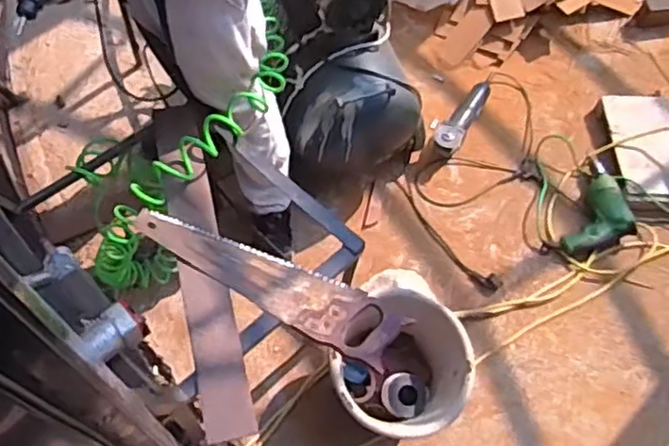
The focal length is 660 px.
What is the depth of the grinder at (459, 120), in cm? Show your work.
Opposite edges: (488, 81), (443, 157)
Physical span ≈ 22.8 cm
Span in the image = √((488 - 443)² + (157 - 81)²) = 88 px
Distance = focal length × physical span / span in the image = 660 × 22.8 / 88 = 171.0 cm
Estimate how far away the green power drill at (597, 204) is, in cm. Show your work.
Opposite edges: (614, 176), (578, 259)
Physical span ≈ 21.8 cm
Span in the image = √((614 - 578)² + (259 - 176)²) = 90 px
Distance = focal length × physical span / span in the image = 660 × 21.8 / 90 = 159.9 cm
